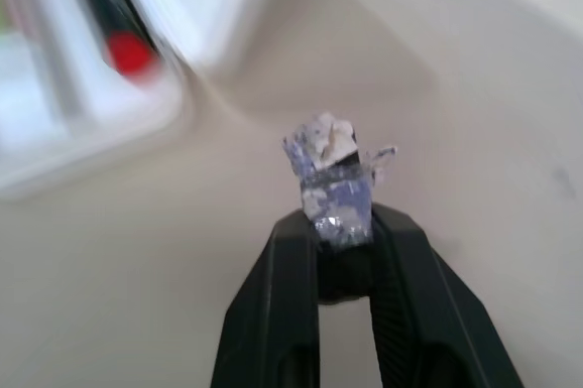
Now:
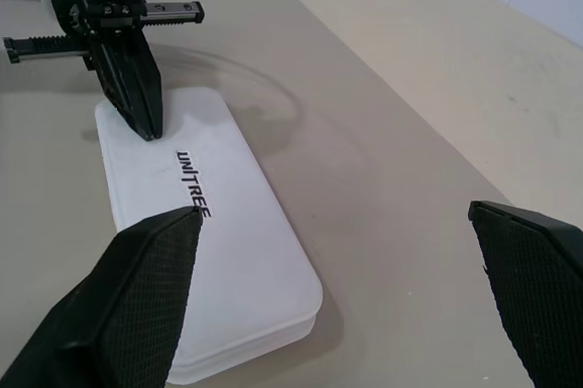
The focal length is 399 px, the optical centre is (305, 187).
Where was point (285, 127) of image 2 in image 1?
out of view
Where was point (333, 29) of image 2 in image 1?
out of view
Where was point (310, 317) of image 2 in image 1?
[181, 110]
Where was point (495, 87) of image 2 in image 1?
out of view
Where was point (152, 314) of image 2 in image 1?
on the gripper
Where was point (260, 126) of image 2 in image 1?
out of view
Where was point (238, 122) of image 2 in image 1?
out of view
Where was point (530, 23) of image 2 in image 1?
out of view
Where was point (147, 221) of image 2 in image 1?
on the gripper
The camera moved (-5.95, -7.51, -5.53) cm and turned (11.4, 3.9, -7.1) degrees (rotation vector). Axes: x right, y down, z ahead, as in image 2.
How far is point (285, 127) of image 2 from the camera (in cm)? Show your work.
Same point in image 1: out of view, so can't triangulate
Depth by eye ~ 32.6 cm
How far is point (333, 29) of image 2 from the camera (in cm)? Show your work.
Same point in image 1: out of view, so can't triangulate
Depth by eye ~ 47.1 cm
